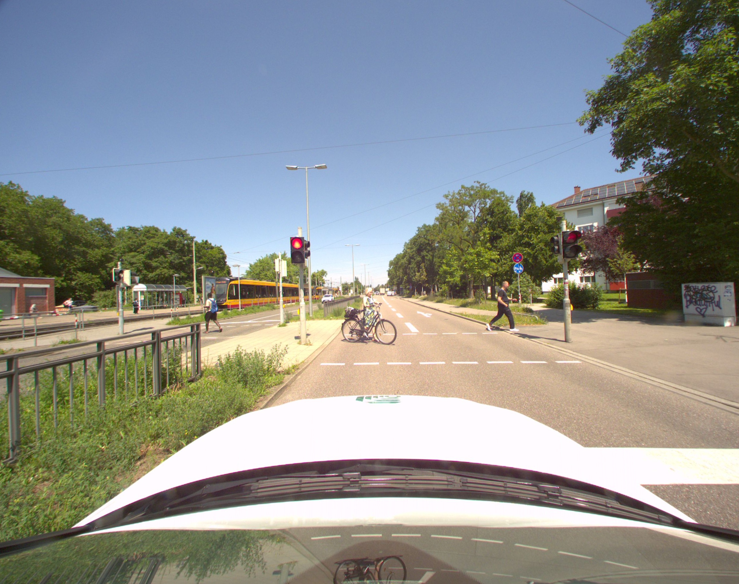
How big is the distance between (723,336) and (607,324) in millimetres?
2951

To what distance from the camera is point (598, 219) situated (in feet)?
140

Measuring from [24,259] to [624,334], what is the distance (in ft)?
230

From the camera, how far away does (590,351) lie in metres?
6.47

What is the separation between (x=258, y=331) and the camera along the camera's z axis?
1178 centimetres

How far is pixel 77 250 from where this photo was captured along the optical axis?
192 feet

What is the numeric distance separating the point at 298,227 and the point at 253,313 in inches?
743

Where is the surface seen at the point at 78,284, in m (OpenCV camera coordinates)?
(-62.50, -1.19, 58.28)

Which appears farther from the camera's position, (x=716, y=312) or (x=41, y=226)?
(x=41, y=226)

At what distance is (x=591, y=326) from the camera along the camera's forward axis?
982 cm

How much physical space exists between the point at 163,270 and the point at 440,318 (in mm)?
55537

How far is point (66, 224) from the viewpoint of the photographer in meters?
57.4

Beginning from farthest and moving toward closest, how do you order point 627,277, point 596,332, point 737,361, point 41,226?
1. point 41,226
2. point 627,277
3. point 596,332
4. point 737,361

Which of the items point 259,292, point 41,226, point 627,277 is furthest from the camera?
point 41,226

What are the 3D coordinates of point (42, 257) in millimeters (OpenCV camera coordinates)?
(-60806, -6005, 50671)

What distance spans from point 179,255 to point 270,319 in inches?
1863

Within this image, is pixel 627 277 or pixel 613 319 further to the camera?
pixel 627 277

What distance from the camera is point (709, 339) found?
6.86m

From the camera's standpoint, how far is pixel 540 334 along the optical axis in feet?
29.6

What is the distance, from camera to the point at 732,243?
31.4ft

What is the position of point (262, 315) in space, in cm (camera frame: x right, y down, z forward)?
(-906, 203, 2232)

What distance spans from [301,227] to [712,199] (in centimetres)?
1441

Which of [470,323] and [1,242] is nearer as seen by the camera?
[470,323]
